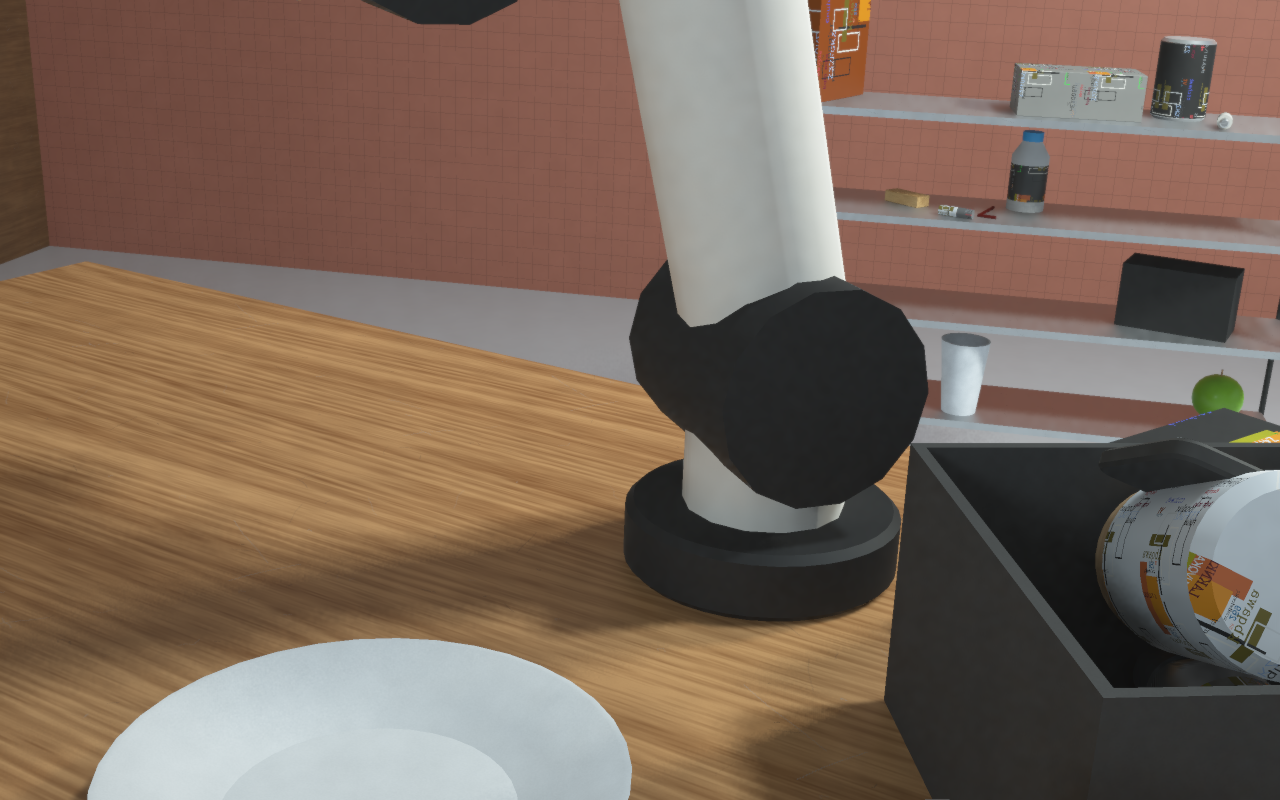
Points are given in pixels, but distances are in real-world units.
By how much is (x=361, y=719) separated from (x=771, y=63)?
327 millimetres

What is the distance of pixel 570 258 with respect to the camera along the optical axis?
390.1 centimetres

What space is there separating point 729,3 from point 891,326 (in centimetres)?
16.7

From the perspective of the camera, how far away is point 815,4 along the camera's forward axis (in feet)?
6.68

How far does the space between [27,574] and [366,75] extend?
3296mm

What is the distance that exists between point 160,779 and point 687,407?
0.29 meters

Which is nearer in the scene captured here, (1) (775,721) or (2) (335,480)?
(1) (775,721)

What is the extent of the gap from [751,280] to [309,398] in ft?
1.36

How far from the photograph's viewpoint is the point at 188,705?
580 mm

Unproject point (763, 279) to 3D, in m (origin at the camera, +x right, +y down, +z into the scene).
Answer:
(0.056, -0.055, 0.673)

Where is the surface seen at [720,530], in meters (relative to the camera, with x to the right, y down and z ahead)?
(0.039, 0.064, 0.720)

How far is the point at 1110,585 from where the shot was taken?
1.910 ft

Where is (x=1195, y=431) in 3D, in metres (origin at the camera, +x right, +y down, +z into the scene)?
(0.289, 0.016, 0.766)

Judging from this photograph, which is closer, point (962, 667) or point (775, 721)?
point (962, 667)

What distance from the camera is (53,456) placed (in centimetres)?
87.0

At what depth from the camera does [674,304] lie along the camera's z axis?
0.73m

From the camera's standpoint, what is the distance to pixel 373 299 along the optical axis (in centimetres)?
380.6

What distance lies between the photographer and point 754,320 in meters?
0.67

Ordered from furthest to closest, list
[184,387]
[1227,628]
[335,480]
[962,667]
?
1. [184,387]
2. [335,480]
3. [962,667]
4. [1227,628]

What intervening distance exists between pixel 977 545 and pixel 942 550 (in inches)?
1.59

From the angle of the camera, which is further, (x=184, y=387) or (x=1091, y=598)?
(x=184, y=387)

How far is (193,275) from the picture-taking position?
3.96m

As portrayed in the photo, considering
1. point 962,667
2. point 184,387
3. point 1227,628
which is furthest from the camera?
point 184,387
